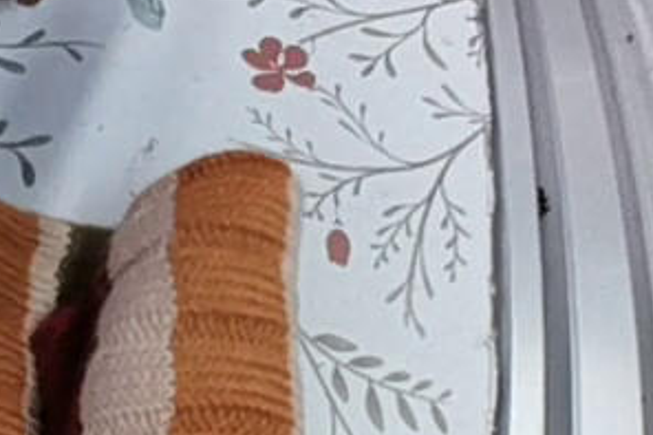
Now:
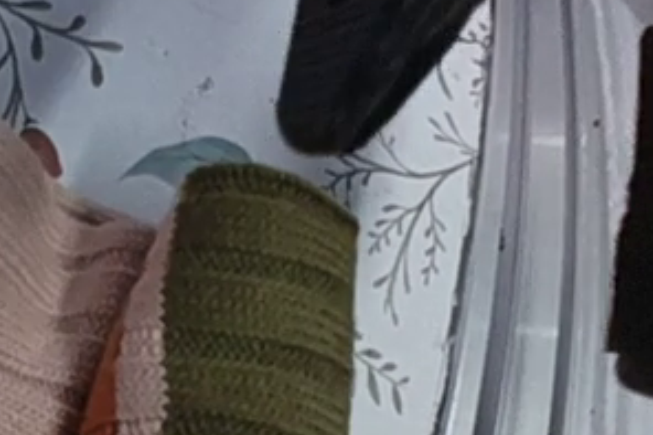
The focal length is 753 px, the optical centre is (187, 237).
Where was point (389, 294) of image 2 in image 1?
[408, 305]
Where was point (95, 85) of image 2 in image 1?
[28, 184]
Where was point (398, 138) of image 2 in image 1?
[387, 131]
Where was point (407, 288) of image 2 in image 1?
[429, 292]
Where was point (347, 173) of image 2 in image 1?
[333, 188]
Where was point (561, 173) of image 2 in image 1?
[598, 106]
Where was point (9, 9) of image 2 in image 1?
out of view
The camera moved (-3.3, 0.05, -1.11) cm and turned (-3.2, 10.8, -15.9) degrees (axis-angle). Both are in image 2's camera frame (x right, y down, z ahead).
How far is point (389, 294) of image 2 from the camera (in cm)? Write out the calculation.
In image 1: (408, 305)
Lens distortion: small
Corrected for the turn = (408, 305) rotated by (3.2, -10.8, 15.9) degrees = (241, 298)
Disparity in x = 241 - 389 = -148 px
Pixels from centre = 241 - 187 = 54 px
Depth = (focal length * move right - pixels from centre * move ahead) / disparity = (753 * (-3.3) - 54 * (-1.11)) / (-148) = (-2484.9 - (-59.94)) / (-148) = -2424.96 / (-148) = 16.4 cm
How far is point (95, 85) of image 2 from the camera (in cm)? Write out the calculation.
In image 1: (28, 184)
Lens distortion: small
Corrected for the turn = (28, 184) rotated by (3.2, -10.8, 15.9) degrees = (-100, 73)
Disparity in x = -100 - 95 = -195 px
Pixels from centre = -100 - 187 = -287 px
Depth = (focal length * move right - pixels from centre * move ahead) / disparity = (753 * (-3.3) - (-287) * (-1.11)) / (-195) = (-2484.9 - 318.57) / (-195) = -2803.47 / (-195) = 14.4 cm
